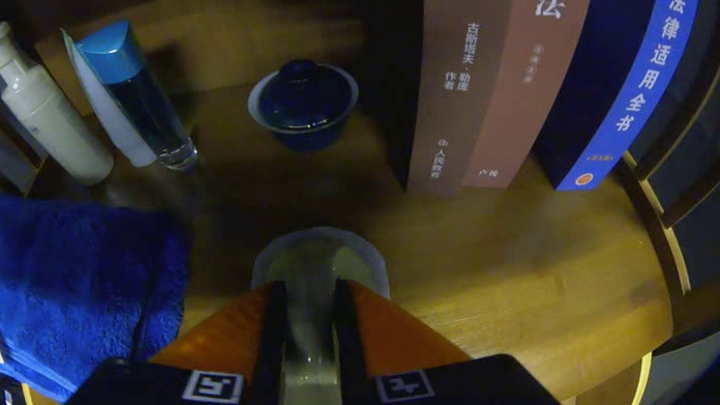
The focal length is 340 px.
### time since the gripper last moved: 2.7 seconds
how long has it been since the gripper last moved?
it's been 2.7 seconds since the gripper last moved.

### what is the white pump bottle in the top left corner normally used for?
it's normally used to hold and dispense a liquid such as lotion or soap.

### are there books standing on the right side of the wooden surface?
yes, there are

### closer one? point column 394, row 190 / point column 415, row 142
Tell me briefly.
Point column 415, row 142 is the nearer one.

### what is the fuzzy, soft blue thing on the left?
towel

